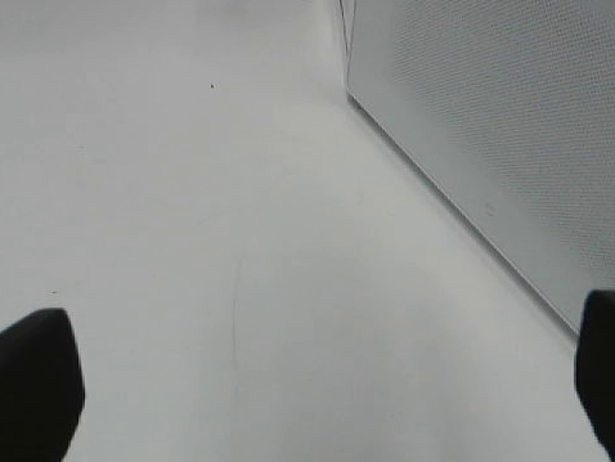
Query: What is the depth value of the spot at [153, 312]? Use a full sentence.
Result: The camera is separated from the spot at [153, 312] by 38.6 centimetres.
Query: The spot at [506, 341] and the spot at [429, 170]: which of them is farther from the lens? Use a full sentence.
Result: Between the spot at [506, 341] and the spot at [429, 170], the object deeper in the scene is the spot at [429, 170].
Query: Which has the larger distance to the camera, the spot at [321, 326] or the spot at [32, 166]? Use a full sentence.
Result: Comparing the spot at [32, 166] and the spot at [321, 326], the more distant object is the spot at [32, 166].
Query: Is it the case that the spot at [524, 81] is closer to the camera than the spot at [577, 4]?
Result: no
